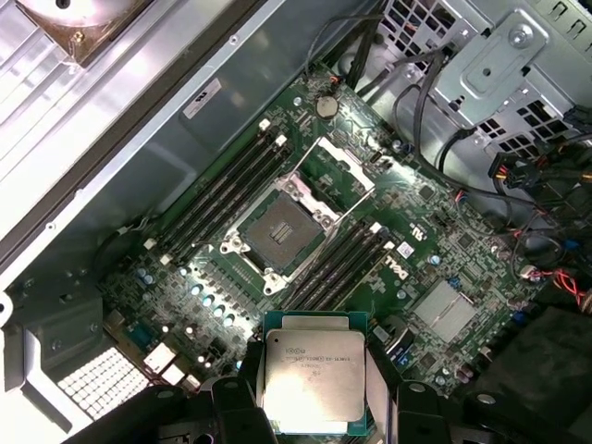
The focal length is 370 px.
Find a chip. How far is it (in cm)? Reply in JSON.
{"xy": [287, 228], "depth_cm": 33.7}
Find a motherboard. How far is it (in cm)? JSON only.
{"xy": [315, 215], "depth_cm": 33.7}
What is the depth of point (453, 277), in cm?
34.1
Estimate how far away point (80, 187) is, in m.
0.189
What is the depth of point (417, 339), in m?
0.342
